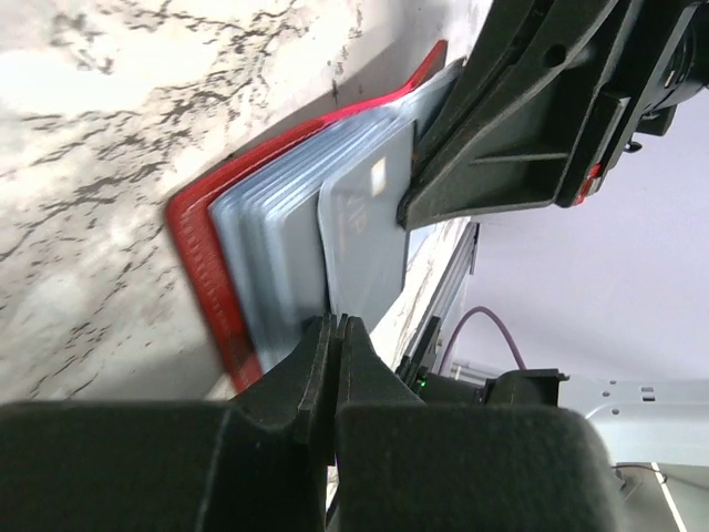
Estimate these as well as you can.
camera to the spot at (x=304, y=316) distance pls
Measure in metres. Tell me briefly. Close to 0.134 metres.
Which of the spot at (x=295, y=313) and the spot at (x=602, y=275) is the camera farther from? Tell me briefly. The spot at (x=602, y=275).
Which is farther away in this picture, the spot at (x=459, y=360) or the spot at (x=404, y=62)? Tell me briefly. The spot at (x=459, y=360), I'd say.
